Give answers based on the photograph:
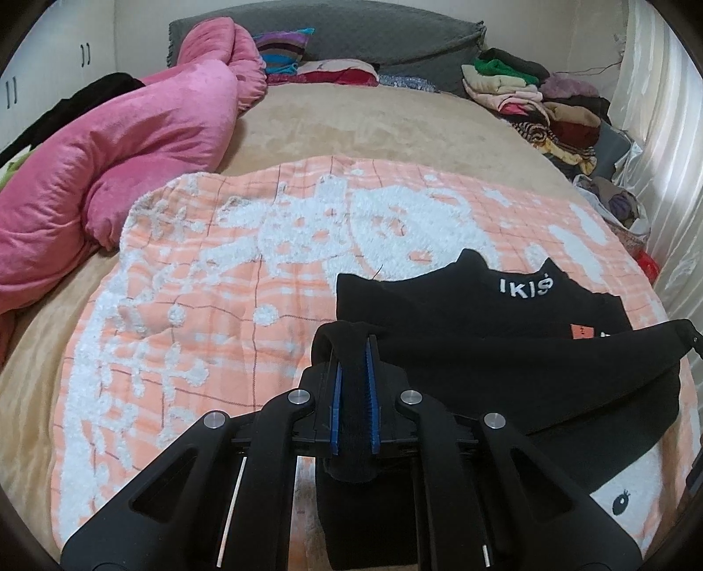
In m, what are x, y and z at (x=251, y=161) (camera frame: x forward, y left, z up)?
(0.436, 0.181, 0.215)

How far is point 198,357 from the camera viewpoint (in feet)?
0.587

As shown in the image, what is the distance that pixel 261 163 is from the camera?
432 millimetres

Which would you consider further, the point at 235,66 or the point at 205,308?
the point at 235,66

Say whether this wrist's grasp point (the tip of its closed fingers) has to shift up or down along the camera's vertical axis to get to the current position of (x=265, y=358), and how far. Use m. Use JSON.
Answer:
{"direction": "down", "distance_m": 0.023}

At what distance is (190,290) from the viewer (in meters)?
0.223

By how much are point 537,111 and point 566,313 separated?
4.739ft

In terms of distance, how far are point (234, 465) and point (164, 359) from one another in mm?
167

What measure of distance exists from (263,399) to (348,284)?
0.103 metres

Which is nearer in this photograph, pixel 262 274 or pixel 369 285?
pixel 369 285

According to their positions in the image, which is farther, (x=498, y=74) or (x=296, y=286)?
(x=498, y=74)

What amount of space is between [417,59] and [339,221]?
5.508ft

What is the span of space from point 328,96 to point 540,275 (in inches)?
38.54

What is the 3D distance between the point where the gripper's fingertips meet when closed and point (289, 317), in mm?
100

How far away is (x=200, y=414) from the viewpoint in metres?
0.153

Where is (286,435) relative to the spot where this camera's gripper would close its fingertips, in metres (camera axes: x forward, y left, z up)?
(-0.070, 0.016, -0.005)

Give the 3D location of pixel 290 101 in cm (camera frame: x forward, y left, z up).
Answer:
(80.1, 21.6, 63.8)

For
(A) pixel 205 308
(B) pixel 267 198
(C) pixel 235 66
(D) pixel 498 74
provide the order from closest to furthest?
(A) pixel 205 308
(B) pixel 267 198
(C) pixel 235 66
(D) pixel 498 74

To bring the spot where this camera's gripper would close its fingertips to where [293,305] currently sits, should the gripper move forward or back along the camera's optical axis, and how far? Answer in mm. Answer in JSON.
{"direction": "forward", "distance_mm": 94}

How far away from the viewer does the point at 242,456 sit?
0.060m

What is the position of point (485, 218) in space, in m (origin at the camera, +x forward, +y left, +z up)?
(0.358, -0.198, 0.090)

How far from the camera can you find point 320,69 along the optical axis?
1.124 metres

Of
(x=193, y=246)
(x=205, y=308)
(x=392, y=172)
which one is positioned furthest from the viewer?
(x=392, y=172)

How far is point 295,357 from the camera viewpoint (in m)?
0.195

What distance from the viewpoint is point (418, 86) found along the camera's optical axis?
125.6cm

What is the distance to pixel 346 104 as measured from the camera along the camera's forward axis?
2.570 ft

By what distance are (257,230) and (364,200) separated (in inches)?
5.65
